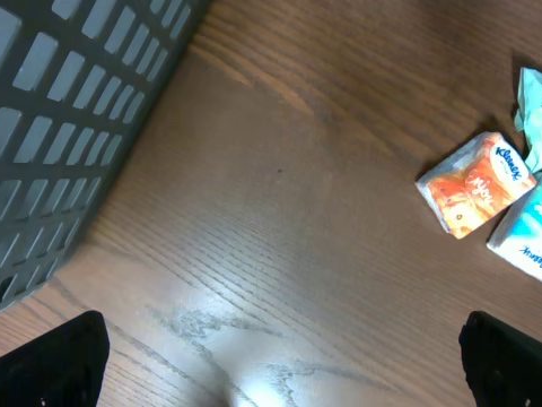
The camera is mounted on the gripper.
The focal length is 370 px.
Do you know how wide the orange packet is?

~7cm

